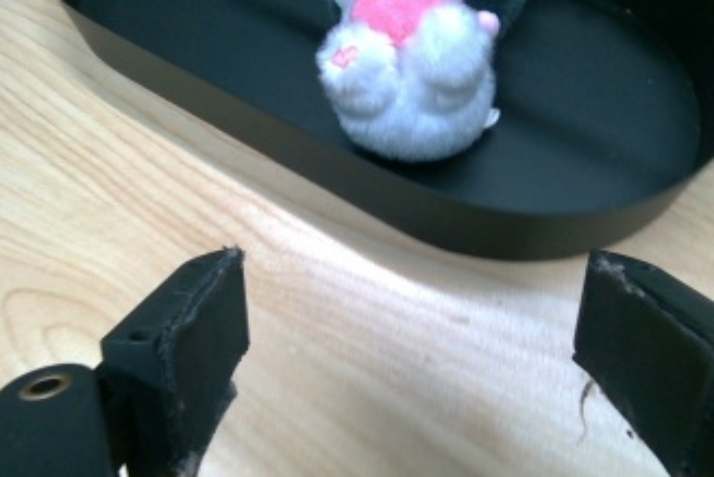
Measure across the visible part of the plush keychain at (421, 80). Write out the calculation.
True span ≈ 5.1 cm
Endpoints: (321, 80), (493, 80)
Apparent span = 493 − 321 = 172 px
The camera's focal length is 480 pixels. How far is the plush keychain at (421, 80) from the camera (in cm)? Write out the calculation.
Distance = focal length × true span ÷ apparent span = 480 × 5.1 ÷ 172 = 14.2 cm
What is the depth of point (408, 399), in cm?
13.8
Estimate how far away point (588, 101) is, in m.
0.185
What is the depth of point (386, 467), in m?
0.130
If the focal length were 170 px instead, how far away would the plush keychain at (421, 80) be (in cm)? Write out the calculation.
Distance = focal length × true span ÷ apparent span = 170 × 5.1 ÷ 172 = 5.0 cm
